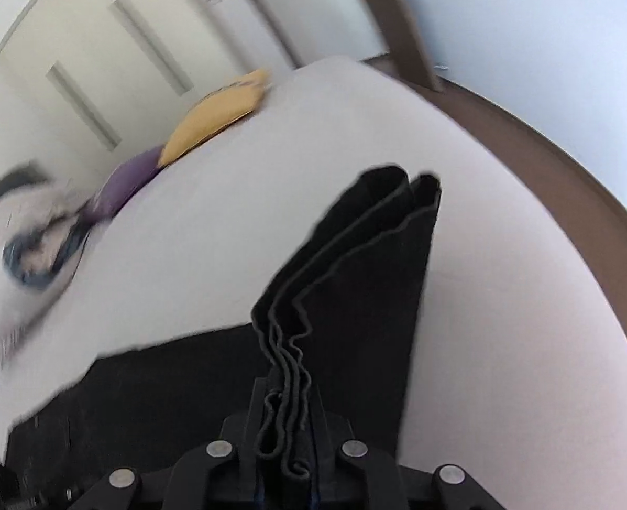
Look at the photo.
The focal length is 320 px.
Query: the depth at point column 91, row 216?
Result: Around 102.3 centimeters.
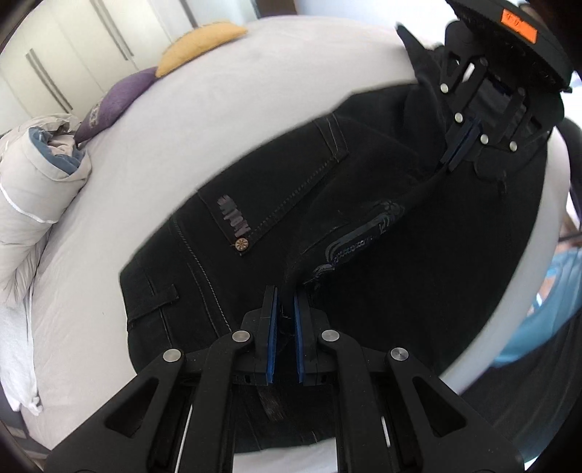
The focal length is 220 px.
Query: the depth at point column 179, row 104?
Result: Around 42.2 centimeters.
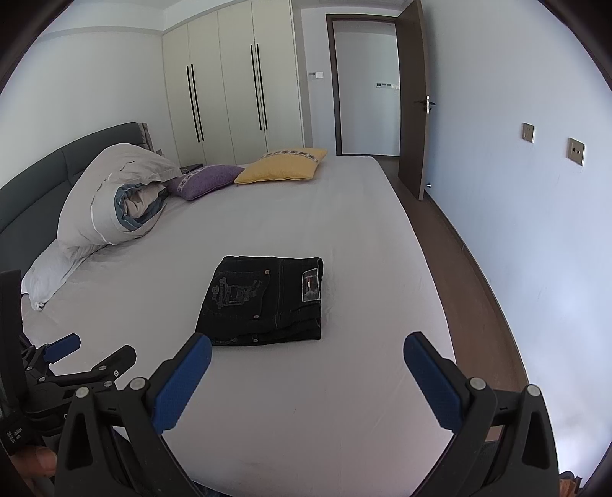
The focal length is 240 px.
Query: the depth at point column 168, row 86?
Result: Around 169.0 centimeters.
